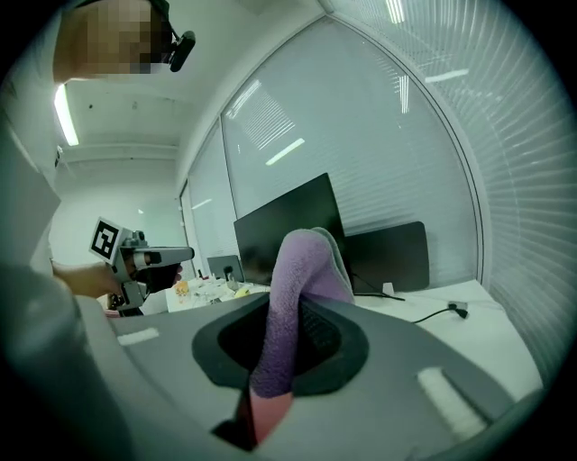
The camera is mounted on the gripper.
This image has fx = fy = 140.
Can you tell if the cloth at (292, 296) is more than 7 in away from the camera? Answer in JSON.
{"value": false}

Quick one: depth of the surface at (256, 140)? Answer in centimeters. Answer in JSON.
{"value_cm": 83.0}

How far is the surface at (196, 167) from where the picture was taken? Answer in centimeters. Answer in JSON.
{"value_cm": 163.5}

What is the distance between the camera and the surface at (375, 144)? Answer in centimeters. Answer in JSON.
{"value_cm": 43.1}

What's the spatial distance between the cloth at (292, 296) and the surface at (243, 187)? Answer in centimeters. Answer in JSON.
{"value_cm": 100.3}

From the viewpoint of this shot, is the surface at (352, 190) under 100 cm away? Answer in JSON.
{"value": true}

